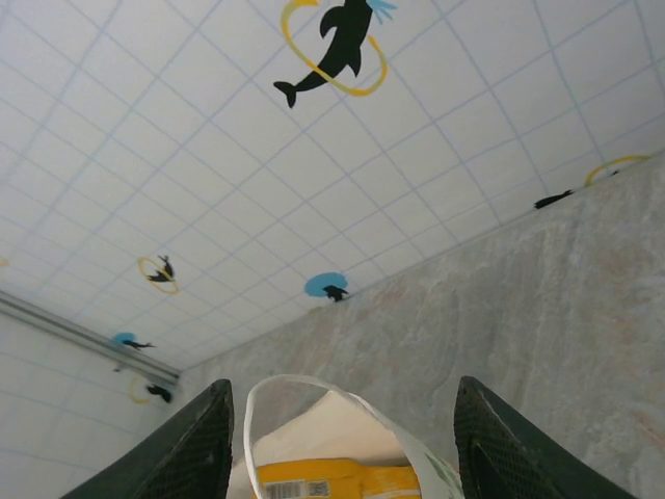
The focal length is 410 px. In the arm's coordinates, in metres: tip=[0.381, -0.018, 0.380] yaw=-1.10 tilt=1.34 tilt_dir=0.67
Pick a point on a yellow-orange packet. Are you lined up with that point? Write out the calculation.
Yellow-orange packet: pixel (333, 481)
Where the gripper would land if it went straight down: below the image
Offset right in the image ≈ -0.165 m
Offset up in the image ≈ 0.056 m
Image right, in the arm's axes = (cos(yaw), sin(yaw)) = (cos(-1.10), sin(-1.10)) = (0.454, -0.891)
Image up, in the arm's axes = (-sin(yaw), cos(yaw)) = (0.891, 0.454)
Move = offset right × image right + offset up × image up = -0.165 × (0.454, -0.891) + 0.056 × (0.891, 0.454) = (-0.025, 0.172) m
New position = tip + move = (0.381, -0.018) + (-0.025, 0.172) = (0.356, 0.154) m
Length of the move = √((-0.025)² + 0.172²) = 0.174 m
Lined up (within 0.02 m)? 0.174 ≥ 0.02, so no
